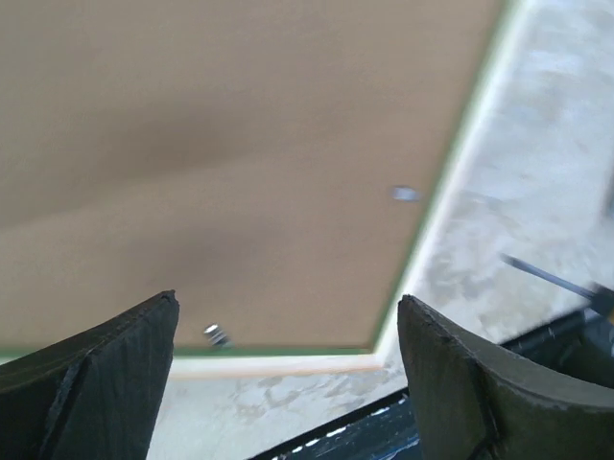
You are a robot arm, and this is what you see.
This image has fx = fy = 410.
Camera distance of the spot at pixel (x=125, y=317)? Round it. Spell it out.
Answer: four inches
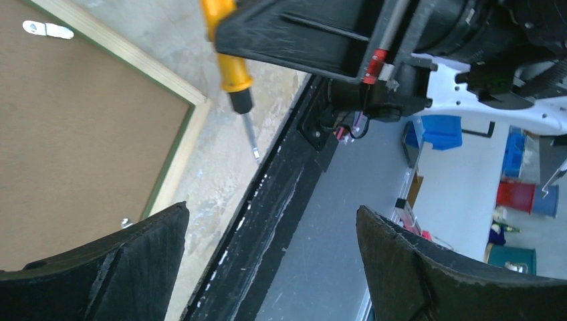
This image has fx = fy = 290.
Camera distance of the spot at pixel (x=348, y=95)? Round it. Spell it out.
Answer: seventeen inches
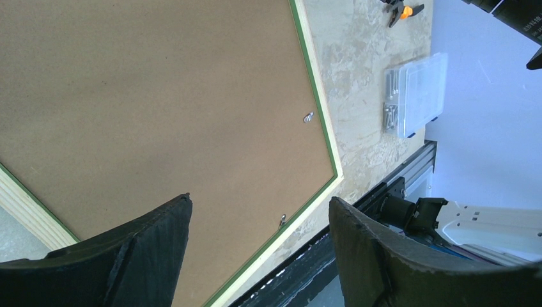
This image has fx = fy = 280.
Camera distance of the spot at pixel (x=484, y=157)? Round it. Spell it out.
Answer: twenty-seven inches
